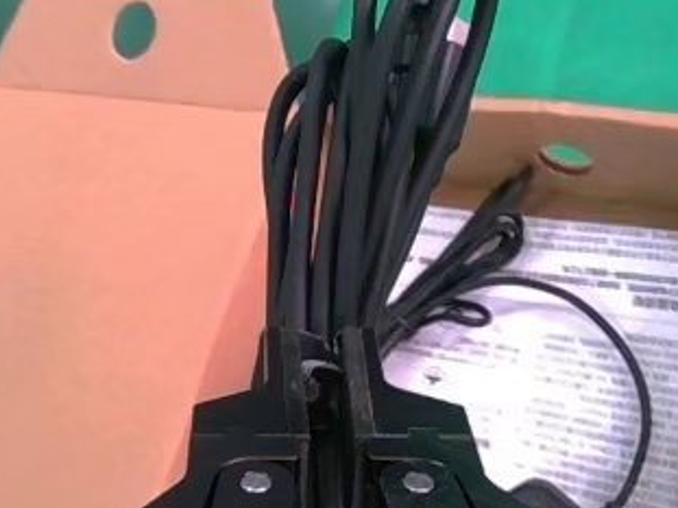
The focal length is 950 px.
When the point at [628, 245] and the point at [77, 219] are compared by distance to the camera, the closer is the point at [628, 245].
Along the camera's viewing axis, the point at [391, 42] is 16.4 cm out.
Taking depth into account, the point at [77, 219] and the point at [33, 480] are 10.9 cm apart.
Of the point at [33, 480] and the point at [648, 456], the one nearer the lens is the point at [648, 456].
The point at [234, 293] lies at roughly 34.1 cm from the camera.
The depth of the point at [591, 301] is 31.5 cm.
